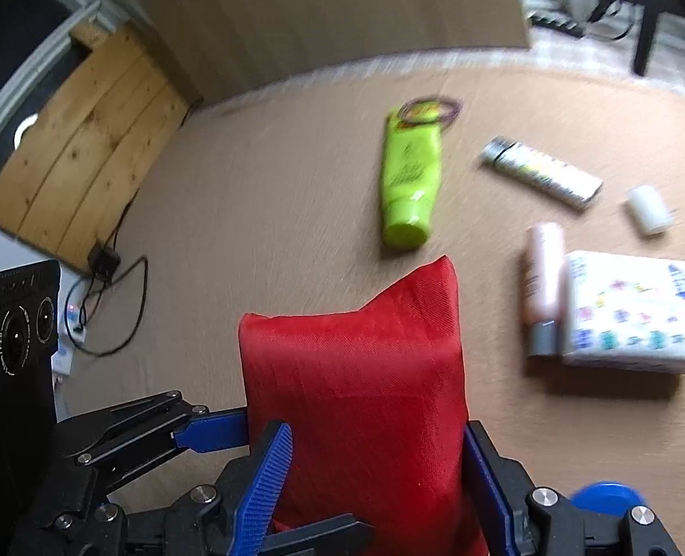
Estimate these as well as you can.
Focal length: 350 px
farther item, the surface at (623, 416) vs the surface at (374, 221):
the surface at (374, 221)
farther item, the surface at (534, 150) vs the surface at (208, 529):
the surface at (534, 150)
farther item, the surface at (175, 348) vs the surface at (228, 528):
the surface at (175, 348)
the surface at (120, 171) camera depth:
54.3cm
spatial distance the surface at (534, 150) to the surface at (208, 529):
26.9cm
